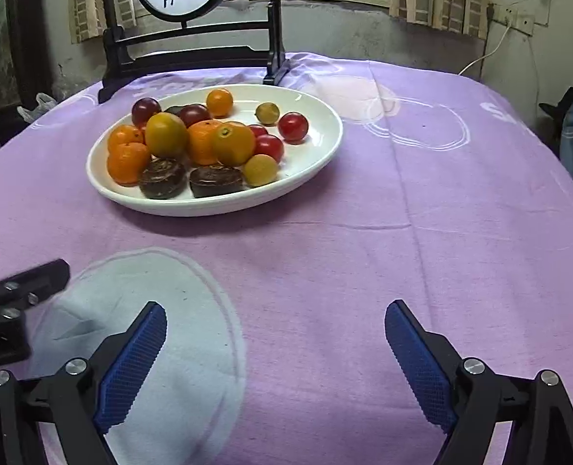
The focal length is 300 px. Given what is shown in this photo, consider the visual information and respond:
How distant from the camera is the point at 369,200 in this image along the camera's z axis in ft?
0.803

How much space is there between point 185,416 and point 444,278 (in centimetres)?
18.0

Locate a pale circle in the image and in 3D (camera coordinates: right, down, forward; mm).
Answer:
(176, 290), at (-71, 38, 184)

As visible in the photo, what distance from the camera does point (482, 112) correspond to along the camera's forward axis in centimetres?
37.5

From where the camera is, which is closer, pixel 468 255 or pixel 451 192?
pixel 468 255

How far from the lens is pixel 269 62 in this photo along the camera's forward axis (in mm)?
422

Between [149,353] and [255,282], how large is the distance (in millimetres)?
101

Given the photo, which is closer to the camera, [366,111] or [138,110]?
[138,110]

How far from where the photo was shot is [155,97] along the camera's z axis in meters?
0.420

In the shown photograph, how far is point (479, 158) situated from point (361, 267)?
8.67 inches

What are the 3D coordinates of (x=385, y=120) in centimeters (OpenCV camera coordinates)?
(12.5, -13.9, 34.5)

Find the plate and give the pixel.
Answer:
(314, 162)

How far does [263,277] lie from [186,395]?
88 mm

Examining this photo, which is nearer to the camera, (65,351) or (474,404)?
(474,404)

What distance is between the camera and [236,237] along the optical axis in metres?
0.216

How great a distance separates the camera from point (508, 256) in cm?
19.2

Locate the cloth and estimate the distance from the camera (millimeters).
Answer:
(422,207), 236 millimeters

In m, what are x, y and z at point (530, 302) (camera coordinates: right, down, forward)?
(0.177, 0.052, 0.162)

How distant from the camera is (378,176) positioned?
266mm

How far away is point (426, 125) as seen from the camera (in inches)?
13.39
